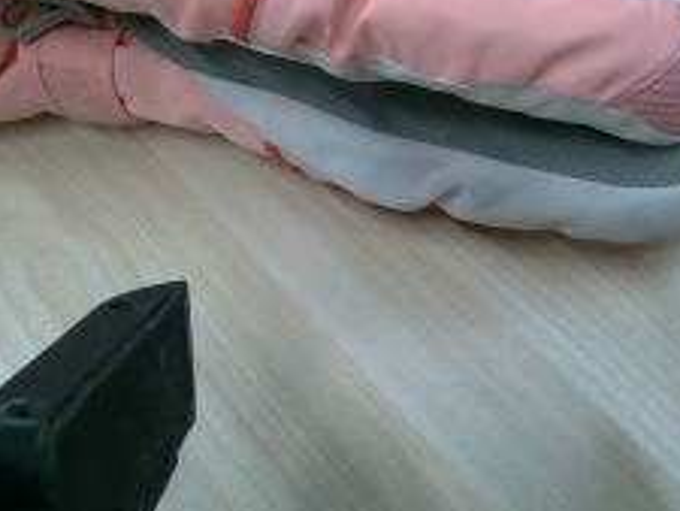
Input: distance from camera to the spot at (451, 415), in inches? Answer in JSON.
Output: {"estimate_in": 4.9}
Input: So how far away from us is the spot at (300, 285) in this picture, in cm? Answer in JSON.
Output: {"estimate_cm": 14.1}
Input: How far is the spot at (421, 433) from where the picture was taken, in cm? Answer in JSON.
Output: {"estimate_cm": 12.3}
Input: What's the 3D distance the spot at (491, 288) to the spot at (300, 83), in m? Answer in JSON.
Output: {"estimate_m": 0.058}
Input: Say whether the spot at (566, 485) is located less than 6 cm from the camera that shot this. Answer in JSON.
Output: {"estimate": false}
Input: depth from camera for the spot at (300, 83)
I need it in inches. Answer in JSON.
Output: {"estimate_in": 5.4}
